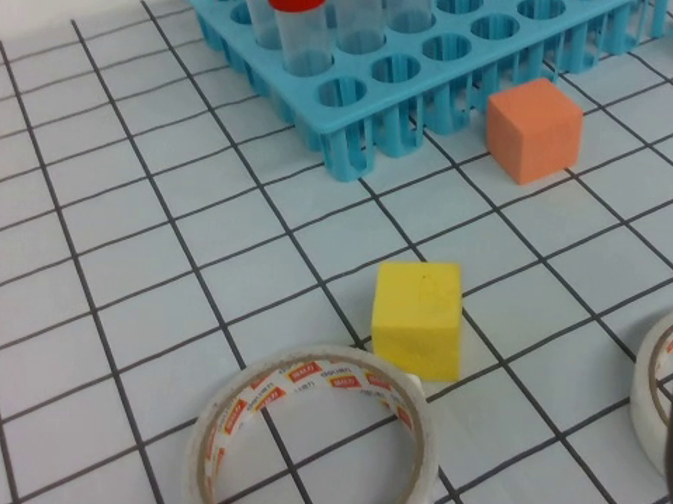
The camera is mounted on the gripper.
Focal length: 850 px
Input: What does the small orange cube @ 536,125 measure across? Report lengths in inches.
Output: 2.0 in
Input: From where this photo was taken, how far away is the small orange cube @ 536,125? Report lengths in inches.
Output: 16.2 in
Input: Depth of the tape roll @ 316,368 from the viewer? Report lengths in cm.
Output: 33.8 cm
